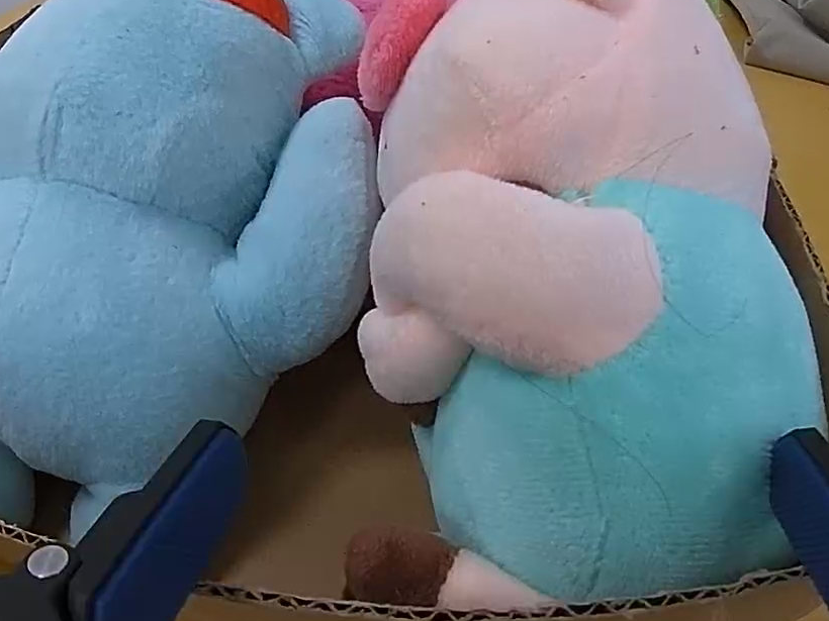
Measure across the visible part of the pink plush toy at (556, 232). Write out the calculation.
Actual span ≈ 8.1 cm
Opposite edges: (377, 228), (766, 237)
Apparent span = √((766 − 377)² + (237 − 228)²) = 389 px
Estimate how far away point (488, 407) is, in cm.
11.7
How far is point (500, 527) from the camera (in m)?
0.109
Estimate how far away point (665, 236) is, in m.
0.113
